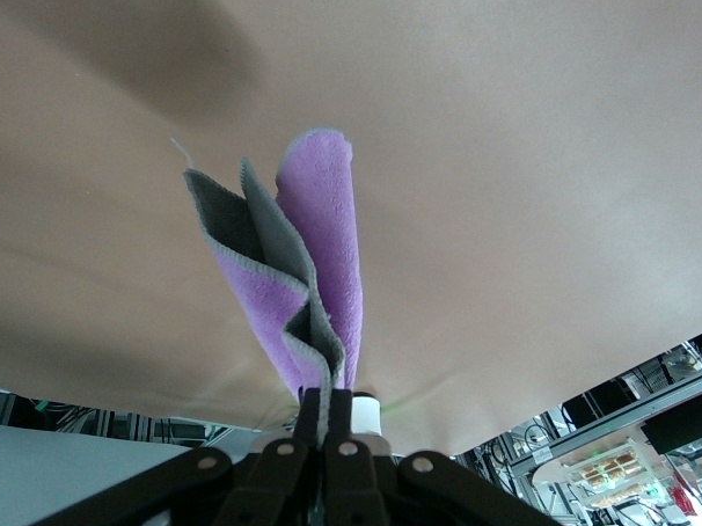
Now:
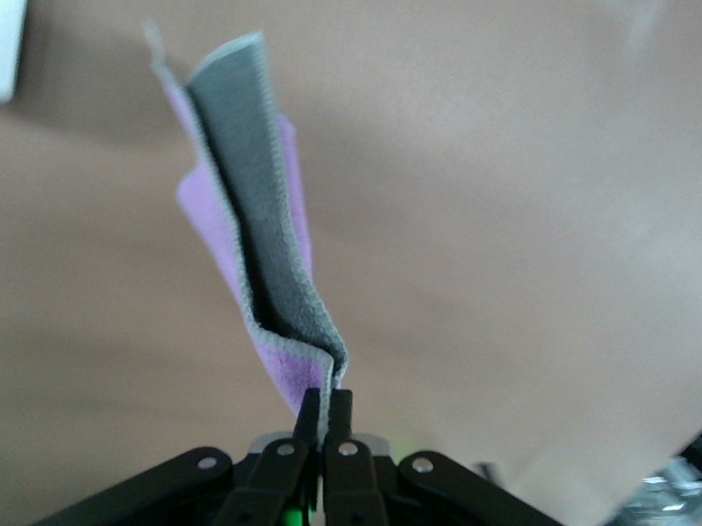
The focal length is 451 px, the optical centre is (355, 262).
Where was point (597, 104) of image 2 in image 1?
[649, 15]
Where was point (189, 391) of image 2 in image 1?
[96, 227]
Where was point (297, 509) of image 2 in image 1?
on the gripper
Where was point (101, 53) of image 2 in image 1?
out of view
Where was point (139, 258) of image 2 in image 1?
[42, 38]
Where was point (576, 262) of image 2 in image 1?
[554, 197]
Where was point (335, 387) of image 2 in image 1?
on the gripper
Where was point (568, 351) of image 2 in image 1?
[512, 286]
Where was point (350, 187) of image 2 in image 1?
[337, 26]
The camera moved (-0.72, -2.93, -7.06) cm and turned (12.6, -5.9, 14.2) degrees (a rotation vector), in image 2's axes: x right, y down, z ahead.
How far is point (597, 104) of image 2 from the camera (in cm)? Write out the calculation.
Match in image 1: (649, 15)
Lens distortion: small
With the camera's turn undone = (649, 15) rotated by (-12.6, 5.9, -14.2) degrees = (626, 55)
Disparity in y = 55 − 104 = -49 px
Pixels from centre = 55 − 262 = -207 px
Depth = (focal length × move down − pixels from centre × move ahead) ÷ disparity = (451 × (-2.93) − (-207) × (-7.06)) ÷ (-49) = (-1321.43 − 1461.42) ÷ (-49) = -2782.85 ÷ (-49) = 56.8 cm
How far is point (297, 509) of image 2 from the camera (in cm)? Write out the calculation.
Match in image 1: it moves with the camera, so can't triangulate
Depth ≈ 10.5 cm
